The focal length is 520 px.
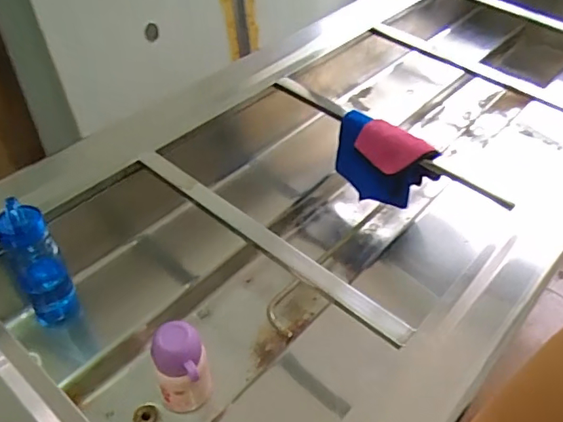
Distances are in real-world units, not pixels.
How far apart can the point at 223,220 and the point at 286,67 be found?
0.483 metres

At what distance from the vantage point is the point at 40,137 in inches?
71.24

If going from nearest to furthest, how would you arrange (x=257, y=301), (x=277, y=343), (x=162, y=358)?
(x=162, y=358) < (x=277, y=343) < (x=257, y=301)

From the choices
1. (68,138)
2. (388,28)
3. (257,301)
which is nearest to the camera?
(257,301)

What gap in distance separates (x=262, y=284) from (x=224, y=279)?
0.071 m

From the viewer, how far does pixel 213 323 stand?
0.979m

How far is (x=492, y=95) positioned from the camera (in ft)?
4.703

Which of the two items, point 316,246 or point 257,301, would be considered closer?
point 257,301

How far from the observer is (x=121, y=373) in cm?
82.4

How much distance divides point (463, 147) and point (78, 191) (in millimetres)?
910

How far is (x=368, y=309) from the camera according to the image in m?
0.680

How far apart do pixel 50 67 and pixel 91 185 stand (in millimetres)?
870

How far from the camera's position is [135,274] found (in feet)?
3.452

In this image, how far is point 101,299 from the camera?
1.050 m

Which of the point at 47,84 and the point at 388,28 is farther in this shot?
the point at 47,84

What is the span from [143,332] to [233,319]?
0.578ft

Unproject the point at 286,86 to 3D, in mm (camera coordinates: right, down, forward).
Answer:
(10, -254, 1065)

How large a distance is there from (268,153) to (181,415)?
603 millimetres

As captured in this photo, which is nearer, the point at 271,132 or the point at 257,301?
the point at 257,301

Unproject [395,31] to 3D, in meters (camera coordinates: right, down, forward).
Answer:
(0.293, -0.460, 1.331)

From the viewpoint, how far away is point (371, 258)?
100.1 centimetres

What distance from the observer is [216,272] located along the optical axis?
931 mm

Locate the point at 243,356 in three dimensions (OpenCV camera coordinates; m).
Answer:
(-0.071, 0.273, 0.977)
